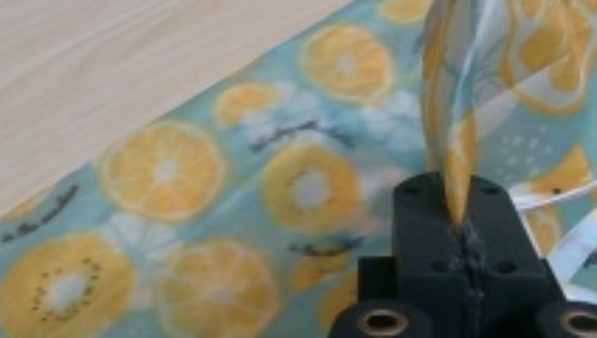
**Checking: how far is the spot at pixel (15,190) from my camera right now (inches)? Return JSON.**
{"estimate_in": 11.4}

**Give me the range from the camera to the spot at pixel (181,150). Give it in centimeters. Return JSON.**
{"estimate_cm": 29.2}

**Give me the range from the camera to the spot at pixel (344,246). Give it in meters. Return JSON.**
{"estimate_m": 0.261}

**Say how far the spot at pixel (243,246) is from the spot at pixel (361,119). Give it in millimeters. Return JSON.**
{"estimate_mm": 86}

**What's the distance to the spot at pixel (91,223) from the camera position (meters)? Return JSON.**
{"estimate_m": 0.276}

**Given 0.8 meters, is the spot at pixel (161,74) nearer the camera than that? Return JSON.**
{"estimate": true}

